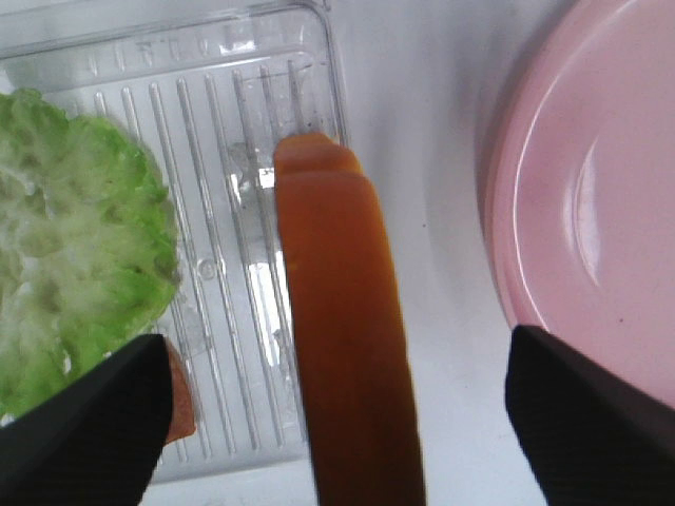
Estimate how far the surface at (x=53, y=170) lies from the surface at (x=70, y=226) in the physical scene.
22 mm.
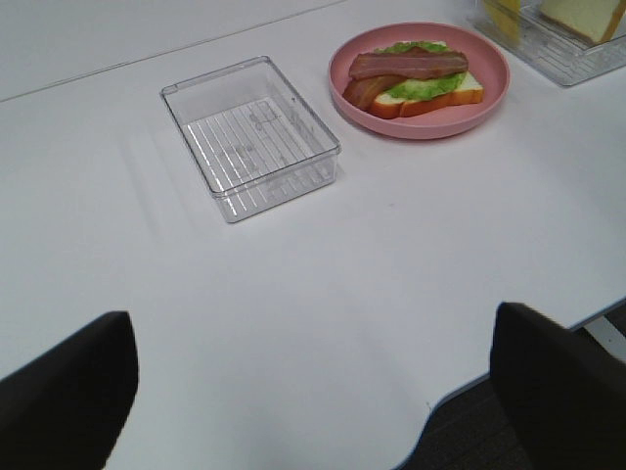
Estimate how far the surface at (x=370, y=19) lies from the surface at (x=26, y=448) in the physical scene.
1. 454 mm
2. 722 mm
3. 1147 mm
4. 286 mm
2
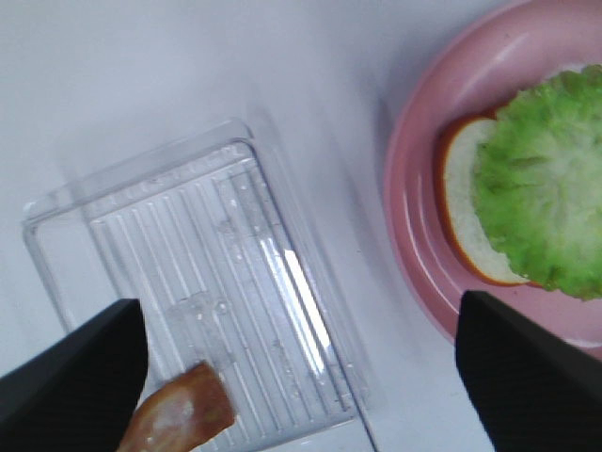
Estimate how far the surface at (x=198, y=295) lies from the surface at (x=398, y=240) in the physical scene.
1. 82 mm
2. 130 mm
2
